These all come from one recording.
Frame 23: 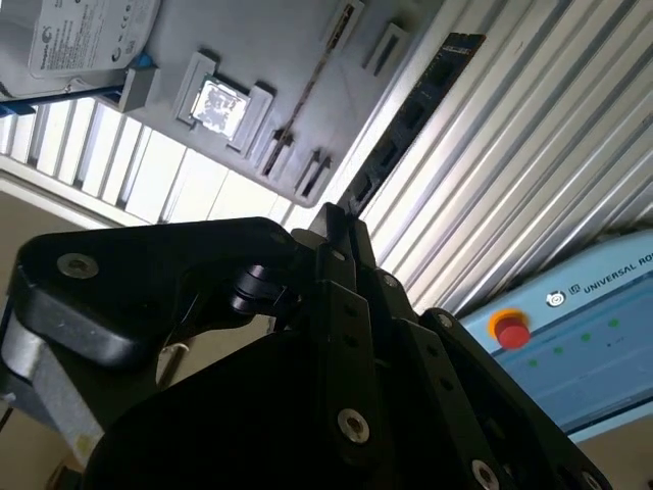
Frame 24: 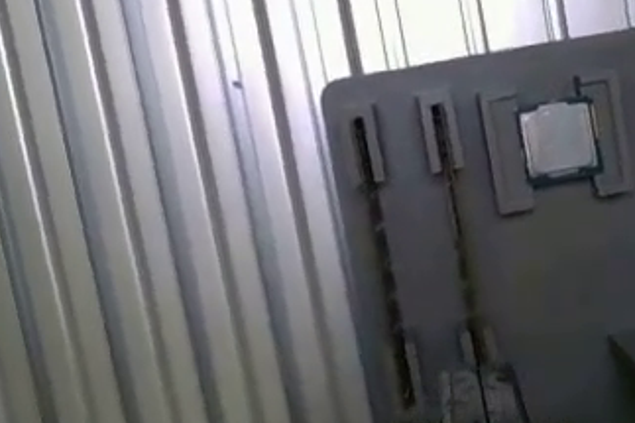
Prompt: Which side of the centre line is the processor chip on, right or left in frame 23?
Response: left

